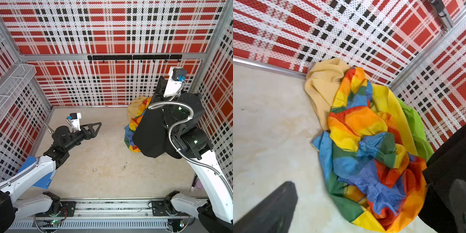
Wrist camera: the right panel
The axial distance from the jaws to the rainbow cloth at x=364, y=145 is 10 inches.
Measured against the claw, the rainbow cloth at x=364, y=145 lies left.
